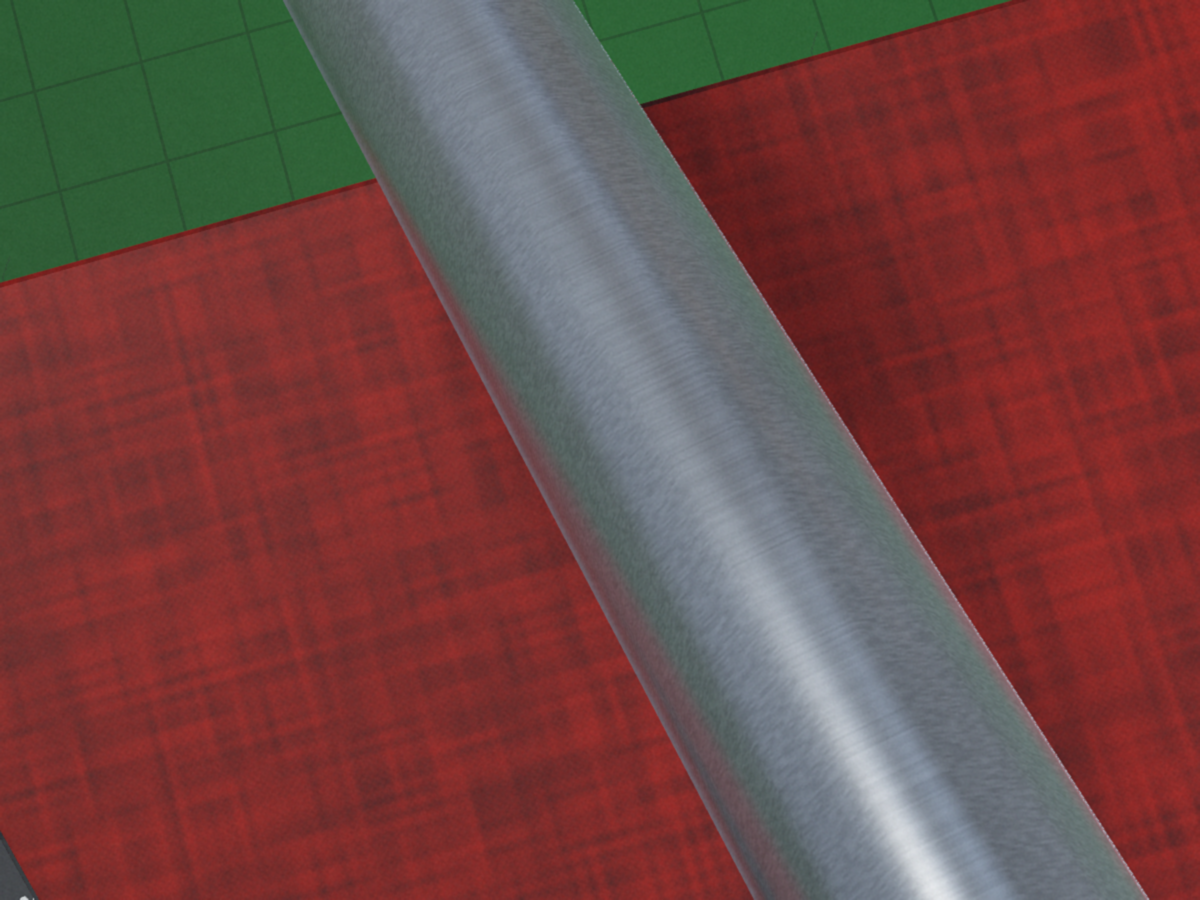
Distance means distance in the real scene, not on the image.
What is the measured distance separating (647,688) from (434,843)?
0.30 m

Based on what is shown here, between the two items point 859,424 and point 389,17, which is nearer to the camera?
point 389,17

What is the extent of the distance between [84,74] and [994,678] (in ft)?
3.72

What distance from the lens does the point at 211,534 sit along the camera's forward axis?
82.7 cm

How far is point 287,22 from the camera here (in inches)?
61.66

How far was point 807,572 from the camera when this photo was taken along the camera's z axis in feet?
1.60

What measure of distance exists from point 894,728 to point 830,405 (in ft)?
0.26

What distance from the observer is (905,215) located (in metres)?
0.84

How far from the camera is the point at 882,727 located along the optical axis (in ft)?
1.53

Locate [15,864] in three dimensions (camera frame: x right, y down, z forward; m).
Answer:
(-0.130, 0.092, 0.807)

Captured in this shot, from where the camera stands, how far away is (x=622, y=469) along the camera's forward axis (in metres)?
0.52

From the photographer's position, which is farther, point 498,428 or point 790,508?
point 498,428

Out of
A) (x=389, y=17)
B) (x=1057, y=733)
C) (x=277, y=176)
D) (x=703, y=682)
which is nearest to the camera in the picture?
(x=703, y=682)

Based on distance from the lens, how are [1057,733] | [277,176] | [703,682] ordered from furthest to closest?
[277,176]
[1057,733]
[703,682]

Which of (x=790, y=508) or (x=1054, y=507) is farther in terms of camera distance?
(x=1054, y=507)

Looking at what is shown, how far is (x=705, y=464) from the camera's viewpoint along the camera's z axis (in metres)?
0.51

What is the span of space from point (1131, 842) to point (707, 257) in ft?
0.96

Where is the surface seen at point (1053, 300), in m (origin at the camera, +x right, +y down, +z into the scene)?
(0.104, -0.034, 0.834)

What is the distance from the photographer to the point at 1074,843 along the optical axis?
45.2cm

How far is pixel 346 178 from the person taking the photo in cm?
154.5

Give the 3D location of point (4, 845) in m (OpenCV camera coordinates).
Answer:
(-0.132, 0.088, 0.809)

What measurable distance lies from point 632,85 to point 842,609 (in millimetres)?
1084
